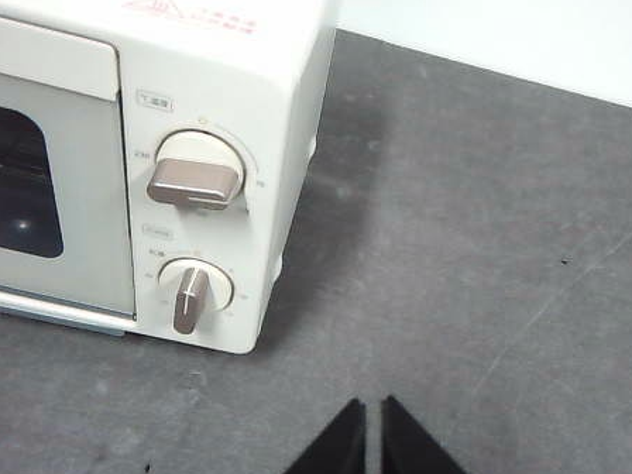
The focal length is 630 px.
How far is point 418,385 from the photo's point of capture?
1.295 ft

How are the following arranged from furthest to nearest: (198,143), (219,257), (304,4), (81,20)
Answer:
(219,257) > (304,4) > (198,143) > (81,20)

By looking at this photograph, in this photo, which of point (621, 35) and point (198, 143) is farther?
point (621, 35)

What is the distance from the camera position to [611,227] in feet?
1.782

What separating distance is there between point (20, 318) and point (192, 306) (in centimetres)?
13.7

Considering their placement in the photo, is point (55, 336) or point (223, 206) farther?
point (55, 336)

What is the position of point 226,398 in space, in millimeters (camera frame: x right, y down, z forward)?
(-51, 93, 369)

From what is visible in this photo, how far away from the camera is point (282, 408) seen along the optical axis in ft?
1.212

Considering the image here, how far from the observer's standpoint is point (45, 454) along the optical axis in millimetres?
330

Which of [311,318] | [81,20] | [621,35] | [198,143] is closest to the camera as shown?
[81,20]

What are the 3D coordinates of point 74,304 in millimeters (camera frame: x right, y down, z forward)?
(-128, 36, 351)

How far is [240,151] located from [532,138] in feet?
1.452

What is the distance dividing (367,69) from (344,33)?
0.072m

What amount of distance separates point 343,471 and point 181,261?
0.767ft

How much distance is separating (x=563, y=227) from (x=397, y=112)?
0.193 m

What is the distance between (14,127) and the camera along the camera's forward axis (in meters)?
0.288

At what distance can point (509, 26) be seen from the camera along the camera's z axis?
26.59 inches

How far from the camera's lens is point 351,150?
1.832 feet

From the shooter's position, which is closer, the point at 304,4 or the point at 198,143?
the point at 198,143

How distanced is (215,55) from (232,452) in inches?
8.37

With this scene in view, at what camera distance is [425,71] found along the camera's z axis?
0.681 metres

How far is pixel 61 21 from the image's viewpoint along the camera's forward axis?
238 millimetres

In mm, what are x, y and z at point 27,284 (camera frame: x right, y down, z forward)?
(-149, 25, 346)
